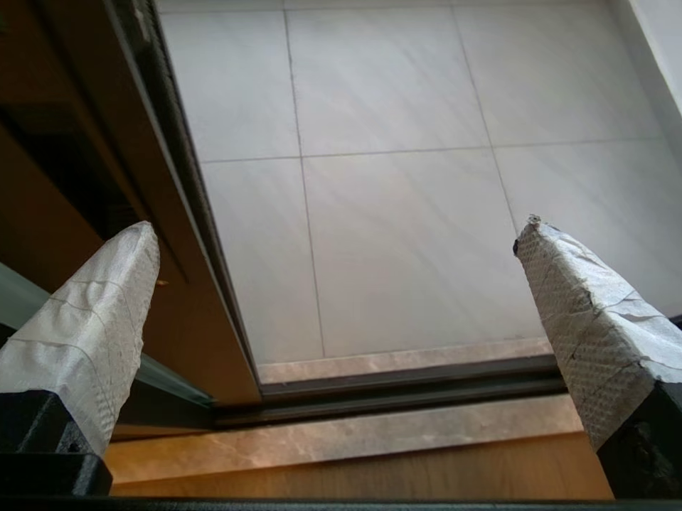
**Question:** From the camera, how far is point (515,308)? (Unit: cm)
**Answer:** About 131.6 centimetres.

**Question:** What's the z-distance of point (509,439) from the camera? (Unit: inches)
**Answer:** About 44.7 inches.

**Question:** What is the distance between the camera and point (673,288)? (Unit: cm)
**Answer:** About 141.1 centimetres.

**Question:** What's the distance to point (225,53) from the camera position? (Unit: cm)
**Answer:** About 148.3 centimetres.

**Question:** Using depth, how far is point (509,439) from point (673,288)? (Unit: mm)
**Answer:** About 708 millimetres.

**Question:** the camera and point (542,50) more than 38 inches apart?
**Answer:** Yes.

